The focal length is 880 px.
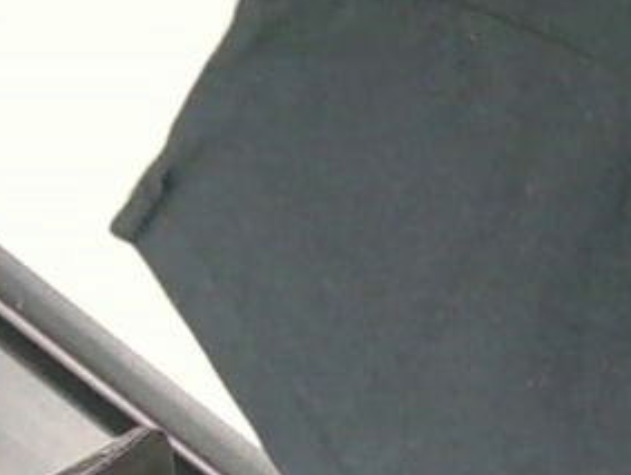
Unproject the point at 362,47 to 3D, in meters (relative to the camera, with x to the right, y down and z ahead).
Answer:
(0.015, -0.056, 0.269)

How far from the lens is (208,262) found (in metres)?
0.314

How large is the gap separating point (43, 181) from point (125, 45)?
0.065m

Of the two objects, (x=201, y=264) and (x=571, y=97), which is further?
(x=201, y=264)

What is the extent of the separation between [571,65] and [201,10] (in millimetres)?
121

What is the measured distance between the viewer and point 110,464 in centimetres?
12.4

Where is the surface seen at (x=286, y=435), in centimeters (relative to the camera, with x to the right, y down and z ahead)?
(-1.0, 7.1, 31.3)

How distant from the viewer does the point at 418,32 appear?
10.22 inches

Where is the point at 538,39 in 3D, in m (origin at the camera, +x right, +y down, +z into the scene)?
(0.062, -0.055, 0.243)

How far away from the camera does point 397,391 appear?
28.9 centimetres

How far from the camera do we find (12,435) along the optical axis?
0.379m

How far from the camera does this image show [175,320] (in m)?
0.328

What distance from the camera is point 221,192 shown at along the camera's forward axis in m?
0.304

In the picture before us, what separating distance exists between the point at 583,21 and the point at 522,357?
101 mm

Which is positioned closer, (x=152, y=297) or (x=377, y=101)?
(x=377, y=101)

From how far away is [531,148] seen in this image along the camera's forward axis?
250 millimetres

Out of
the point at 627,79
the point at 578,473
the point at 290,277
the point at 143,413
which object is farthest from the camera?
the point at 143,413

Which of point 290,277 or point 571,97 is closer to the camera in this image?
point 571,97

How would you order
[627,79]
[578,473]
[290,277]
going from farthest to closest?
[290,277] → [578,473] → [627,79]

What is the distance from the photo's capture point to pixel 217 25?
0.292 m

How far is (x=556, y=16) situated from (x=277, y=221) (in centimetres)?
11.1

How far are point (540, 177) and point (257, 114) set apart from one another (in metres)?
0.095

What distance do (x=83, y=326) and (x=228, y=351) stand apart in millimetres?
67
